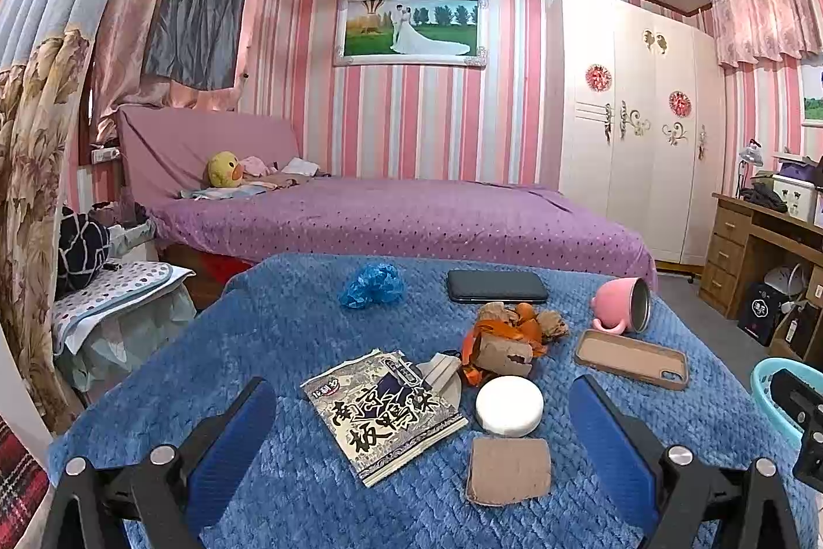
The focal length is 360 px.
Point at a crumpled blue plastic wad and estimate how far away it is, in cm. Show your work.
Pixel: (372, 286)
Edges: (344, 289), (402, 279)
Span in the image = √((402 − 344)² + (289 − 279)²) = 59 px
Real span ≈ 8.1 cm
Distance from the camera = focal length × real span / span in the image = 360 × 8.1 / 59 = 49.4 cm
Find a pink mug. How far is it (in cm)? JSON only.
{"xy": [624, 306], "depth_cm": 42.3}
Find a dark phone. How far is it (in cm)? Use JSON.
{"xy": [496, 286], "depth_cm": 55.3}
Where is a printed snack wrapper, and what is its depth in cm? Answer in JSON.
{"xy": [386, 416], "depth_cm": 26.8}
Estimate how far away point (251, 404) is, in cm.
8.9
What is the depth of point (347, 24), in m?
2.62
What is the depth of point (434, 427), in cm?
26.3
